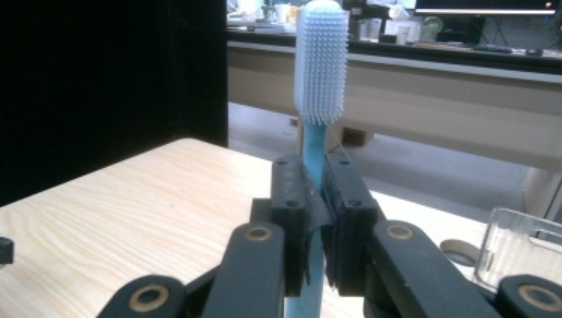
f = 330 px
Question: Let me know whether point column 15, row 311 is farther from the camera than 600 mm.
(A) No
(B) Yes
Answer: A

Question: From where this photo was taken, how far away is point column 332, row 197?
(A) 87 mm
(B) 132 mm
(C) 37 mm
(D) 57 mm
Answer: A

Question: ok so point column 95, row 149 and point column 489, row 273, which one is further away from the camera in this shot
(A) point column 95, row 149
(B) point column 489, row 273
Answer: A

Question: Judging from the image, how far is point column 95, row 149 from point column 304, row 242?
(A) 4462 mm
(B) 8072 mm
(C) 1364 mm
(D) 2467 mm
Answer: C

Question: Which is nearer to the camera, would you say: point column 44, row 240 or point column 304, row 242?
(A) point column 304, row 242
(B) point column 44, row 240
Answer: A

